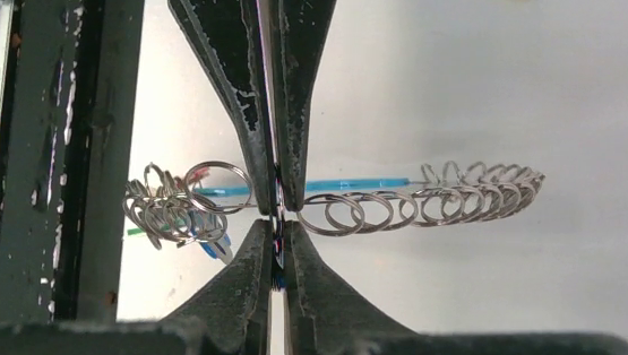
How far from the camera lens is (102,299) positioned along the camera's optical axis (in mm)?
311

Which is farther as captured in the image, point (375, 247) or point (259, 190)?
point (375, 247)

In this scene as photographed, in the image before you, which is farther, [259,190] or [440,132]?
[440,132]

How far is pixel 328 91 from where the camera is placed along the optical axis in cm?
31.0

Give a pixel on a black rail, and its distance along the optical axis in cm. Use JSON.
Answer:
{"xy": [37, 129], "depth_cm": 30.5}

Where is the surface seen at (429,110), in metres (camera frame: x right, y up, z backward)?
(0.072, 0.042, -0.310)

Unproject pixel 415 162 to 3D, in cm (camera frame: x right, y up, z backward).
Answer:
(6.3, 1.0, -30.7)

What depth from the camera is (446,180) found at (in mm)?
307

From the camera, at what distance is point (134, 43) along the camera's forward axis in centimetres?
31.8

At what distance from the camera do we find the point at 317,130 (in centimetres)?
30.9

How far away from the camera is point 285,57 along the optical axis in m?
0.112

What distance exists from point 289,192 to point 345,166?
0.562 ft

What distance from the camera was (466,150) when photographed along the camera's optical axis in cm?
30.8

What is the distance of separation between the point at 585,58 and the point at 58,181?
34.3cm

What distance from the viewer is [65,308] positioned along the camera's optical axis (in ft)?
0.997

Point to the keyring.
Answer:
(433, 204)

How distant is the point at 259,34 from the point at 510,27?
9.97 inches

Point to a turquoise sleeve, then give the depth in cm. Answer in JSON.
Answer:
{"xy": [354, 184], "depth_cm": 30.6}

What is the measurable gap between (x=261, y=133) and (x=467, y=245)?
0.709 ft
